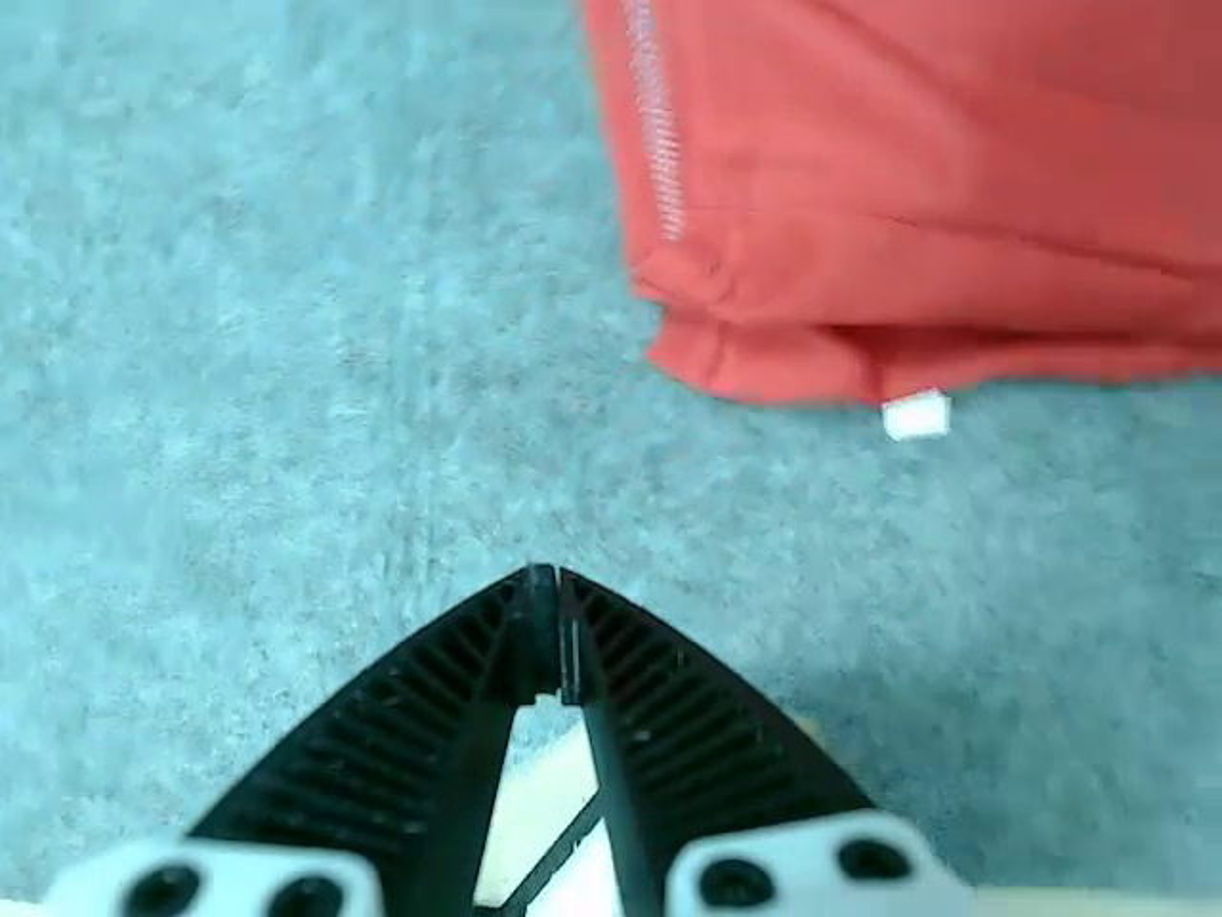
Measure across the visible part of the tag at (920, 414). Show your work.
Actual size: about 1.8 cm
Edge pixels: (882, 420), (950, 411)
Size in the image = sqrt((950 - 882)^2 + (420 - 411)^2) = 69 px
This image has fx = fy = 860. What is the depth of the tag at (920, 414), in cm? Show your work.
Distance = focal length * actual size / size in the image = 860 * 1.8 / 69 = 22.4 cm
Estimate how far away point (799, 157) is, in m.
0.208
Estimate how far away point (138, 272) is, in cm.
24.1
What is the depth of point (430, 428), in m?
0.245
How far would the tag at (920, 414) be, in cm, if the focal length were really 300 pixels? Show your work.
Distance = focal length * actual size / size in the image = 300 * 1.8 / 69 = 7.8 cm
